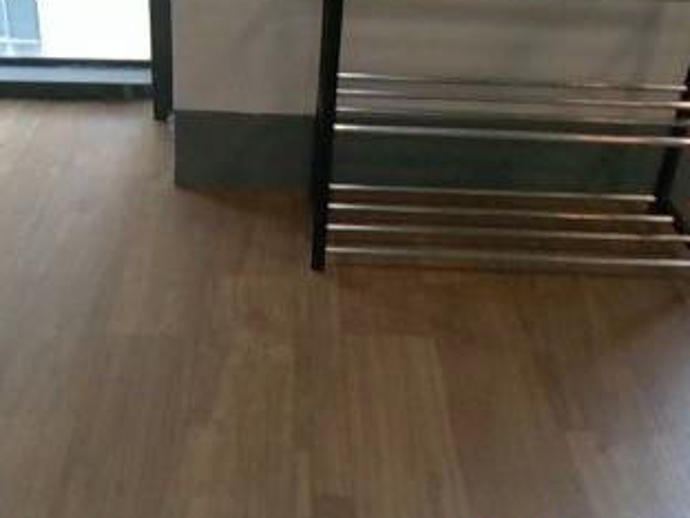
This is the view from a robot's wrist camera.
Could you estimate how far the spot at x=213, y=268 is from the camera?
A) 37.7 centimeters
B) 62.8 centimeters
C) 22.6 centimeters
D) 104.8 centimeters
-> D)
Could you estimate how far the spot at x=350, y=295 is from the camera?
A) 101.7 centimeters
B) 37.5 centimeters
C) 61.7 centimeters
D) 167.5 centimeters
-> A)
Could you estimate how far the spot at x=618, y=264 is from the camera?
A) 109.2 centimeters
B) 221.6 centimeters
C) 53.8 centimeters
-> A)
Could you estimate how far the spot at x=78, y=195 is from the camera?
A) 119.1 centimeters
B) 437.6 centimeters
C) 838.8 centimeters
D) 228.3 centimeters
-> A)
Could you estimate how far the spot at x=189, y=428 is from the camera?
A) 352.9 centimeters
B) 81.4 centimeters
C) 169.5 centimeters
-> B)
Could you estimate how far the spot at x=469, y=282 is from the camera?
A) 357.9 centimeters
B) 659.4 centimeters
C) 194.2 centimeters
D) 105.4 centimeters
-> D)
